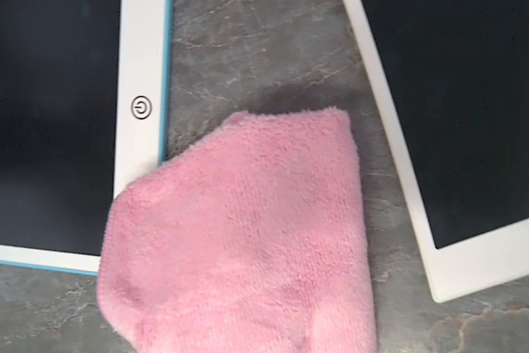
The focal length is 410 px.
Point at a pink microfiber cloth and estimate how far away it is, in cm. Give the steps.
Position in the image: (233, 279)
Opposite edges: (98, 302), (369, 273)
Size in pixels = √((369 - 98)² + (302 - 273)²) = 273 px
Real size ≈ 13.4 cm
Distance = focal length × real size / size in pixels = 410 × 13.4 / 273 = 20.1 cm
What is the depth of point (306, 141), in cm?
20.3
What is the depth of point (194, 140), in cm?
24.4
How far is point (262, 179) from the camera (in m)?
0.196
